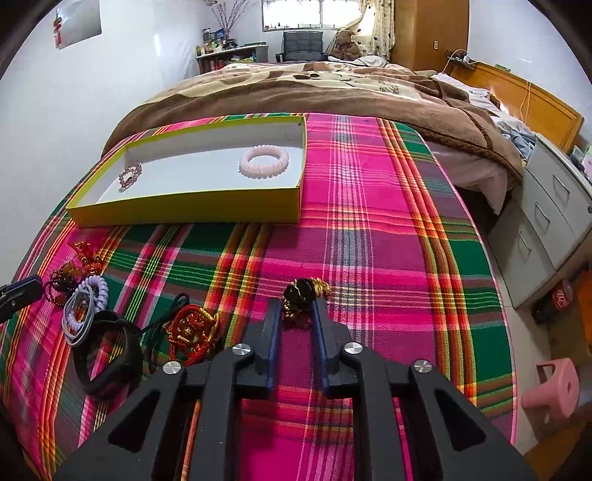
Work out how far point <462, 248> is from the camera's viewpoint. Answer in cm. Roughly 14.8 cm from the viewpoint.
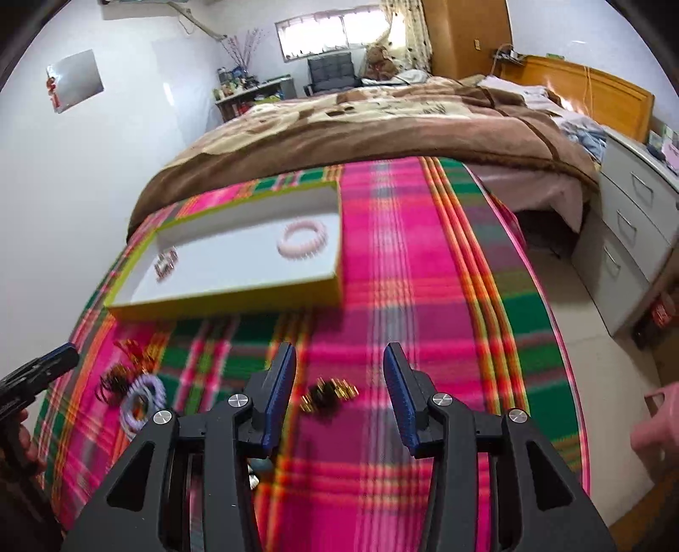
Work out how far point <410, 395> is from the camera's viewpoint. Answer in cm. Roughly 7.9 cm from the viewpoint.
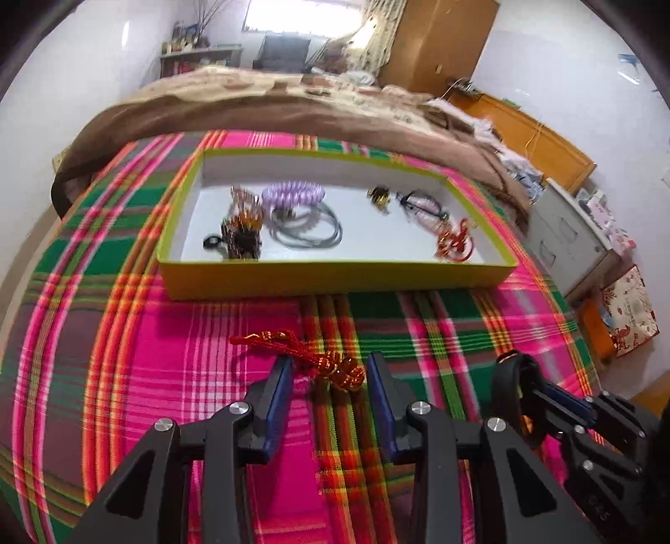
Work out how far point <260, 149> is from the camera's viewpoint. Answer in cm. Roughly 21.0 cm from the viewpoint.
